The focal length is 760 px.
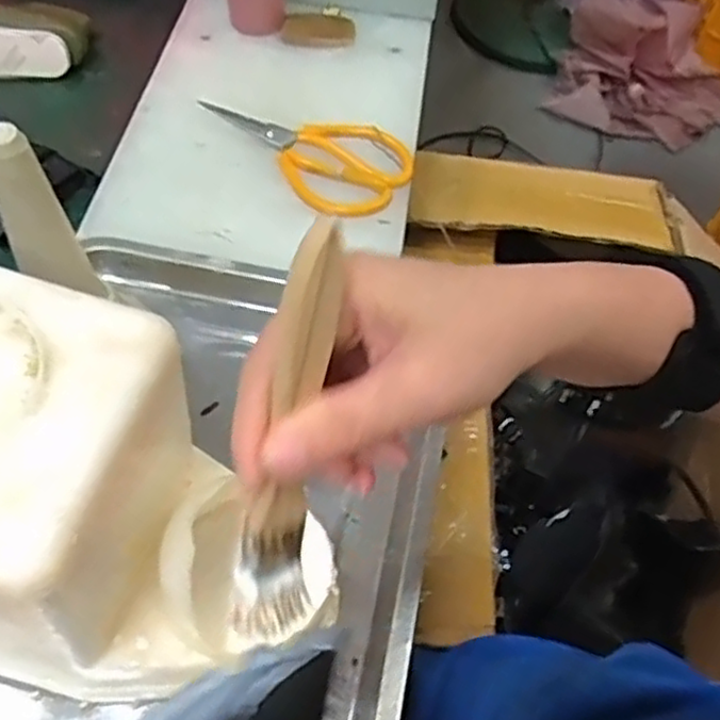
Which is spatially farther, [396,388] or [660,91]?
[660,91]

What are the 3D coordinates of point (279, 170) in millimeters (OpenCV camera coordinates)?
(-65, -153, 630)

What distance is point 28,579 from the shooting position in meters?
0.262

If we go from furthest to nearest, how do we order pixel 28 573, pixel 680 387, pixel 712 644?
pixel 712 644 → pixel 680 387 → pixel 28 573

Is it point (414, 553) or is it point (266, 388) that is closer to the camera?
point (266, 388)

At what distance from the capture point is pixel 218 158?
2.107 ft

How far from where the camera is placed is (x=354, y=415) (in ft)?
0.729

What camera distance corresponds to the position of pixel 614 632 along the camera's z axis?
0.573 meters

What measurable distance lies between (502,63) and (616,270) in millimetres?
2113

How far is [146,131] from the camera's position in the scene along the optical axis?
661 mm

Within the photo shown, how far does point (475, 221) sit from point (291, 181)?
235 millimetres

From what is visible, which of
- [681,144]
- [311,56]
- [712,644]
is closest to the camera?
[712,644]

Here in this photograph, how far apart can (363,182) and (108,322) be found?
0.350m

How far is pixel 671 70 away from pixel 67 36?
78.63 inches

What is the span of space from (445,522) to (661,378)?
1.138 feet

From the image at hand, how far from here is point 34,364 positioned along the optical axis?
0.998 ft

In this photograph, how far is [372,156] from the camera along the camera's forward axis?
2.112 ft

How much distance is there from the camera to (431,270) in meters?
0.247

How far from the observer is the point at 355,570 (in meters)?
0.434

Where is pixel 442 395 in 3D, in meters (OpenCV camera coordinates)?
(0.025, 0.011, 0.224)

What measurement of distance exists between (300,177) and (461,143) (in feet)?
4.630

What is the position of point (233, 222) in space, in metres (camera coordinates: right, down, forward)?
(-0.097, -0.106, 0.600)

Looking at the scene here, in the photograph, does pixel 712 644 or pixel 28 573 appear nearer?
pixel 28 573
